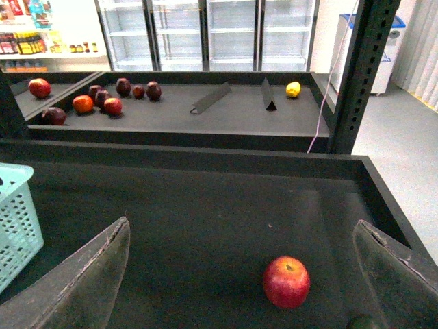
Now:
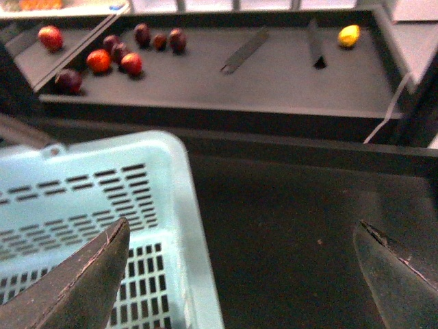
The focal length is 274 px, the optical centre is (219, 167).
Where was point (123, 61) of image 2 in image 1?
[106, 102]
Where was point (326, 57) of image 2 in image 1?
[276, 104]
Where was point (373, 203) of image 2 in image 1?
[313, 198]
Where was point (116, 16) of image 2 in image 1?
[101, 72]
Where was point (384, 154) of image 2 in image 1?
[319, 160]
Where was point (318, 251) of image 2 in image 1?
[268, 232]
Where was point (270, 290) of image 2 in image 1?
[227, 261]
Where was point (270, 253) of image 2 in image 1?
[228, 236]
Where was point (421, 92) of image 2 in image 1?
[338, 112]
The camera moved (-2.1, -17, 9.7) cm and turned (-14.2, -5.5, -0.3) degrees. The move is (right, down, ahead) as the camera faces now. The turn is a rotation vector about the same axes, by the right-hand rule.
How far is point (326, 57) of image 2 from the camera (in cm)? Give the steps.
Same point in image 1: (276, 104)
Lens distortion: small
With the camera's turn undone = (276, 104) rotated by (14.2, 5.5, 0.3) degrees = (312, 24)
Shift in y = 24 - 57 = -33 px
Pixels from centre = 24 - 167 = -143 px
Depth = (focal length * move down - pixels from centre * move ahead) / shift = (274 * (-17) - (-143) * 9.7) / (-33) = (-4658 - (-1387.1)) / (-33) = -3270.9 / (-33) = 99.1 cm
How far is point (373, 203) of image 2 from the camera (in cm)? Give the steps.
Same point in image 1: (313, 198)
Lens distortion: small
With the camera's turn undone = (313, 198) rotated by (14.2, 5.5, 0.3) degrees = (344, 130)
Shift in y = 130 - 203 = -73 px
Pixels from centre = 130 - 167 = -37 px
Depth = (focal length * move down - pixels from centre * move ahead) / shift = (274 * (-17) - (-37) * 9.7) / (-73) = (-4658 - (-358.9)) / (-73) = -4299.1 / (-73) = 58.9 cm
